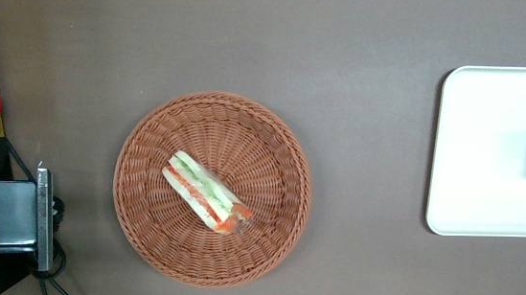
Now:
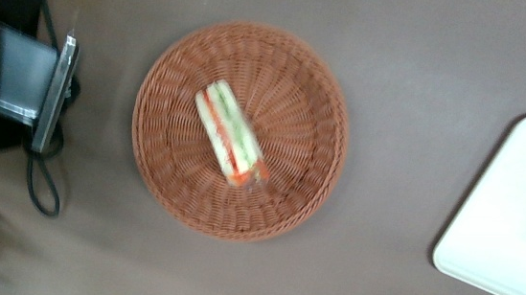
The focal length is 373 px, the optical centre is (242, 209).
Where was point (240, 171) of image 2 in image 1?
[223, 219]
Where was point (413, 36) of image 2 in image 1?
[323, 50]
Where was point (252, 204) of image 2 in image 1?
[248, 243]
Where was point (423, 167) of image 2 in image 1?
[383, 151]
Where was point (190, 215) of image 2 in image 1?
[197, 275]
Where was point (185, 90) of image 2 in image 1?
[152, 170]
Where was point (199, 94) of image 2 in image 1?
[165, 168]
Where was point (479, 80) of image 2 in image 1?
[394, 62]
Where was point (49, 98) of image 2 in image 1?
[39, 221]
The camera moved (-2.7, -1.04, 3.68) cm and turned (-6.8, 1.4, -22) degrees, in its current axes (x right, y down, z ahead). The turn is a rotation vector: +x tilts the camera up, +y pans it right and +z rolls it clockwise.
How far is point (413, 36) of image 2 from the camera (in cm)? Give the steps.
In image 1: (323, 50)
Lens distortion: small
Without the rotation = (323, 50) rotated by (6.8, -1.4, 22) degrees = (382, 41)
Disparity in x = 382 - 413 = -31 px
Pixels from centre = 382 - 242 = 140 px
Depth = (focal length × move right - pixels from centre × move ahead) / disparity = (373 × (-2.7) - 140 × 3.68) / (-31) = (-1007.1 - 515.2) / (-31) = -1522.3 / (-31) = 49.1 cm
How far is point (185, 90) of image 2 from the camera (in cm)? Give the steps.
In image 1: (152, 170)
Lens distortion: small
Without the rotation = (152, 170) rotated by (6.8, -1.4, 22) degrees = (171, 91)
Disparity in x = 171 - 185 = -14 px
Pixels from centre = 171 - 242 = -71 px
Depth = (focal length × move right - pixels from centre × move ahead) / disparity = (373 × (-2.7) - (-71) × 3.68) / (-14) = (-1007.1 - (-261.28)) / (-14) = -745.82 / (-14) = 53.3 cm
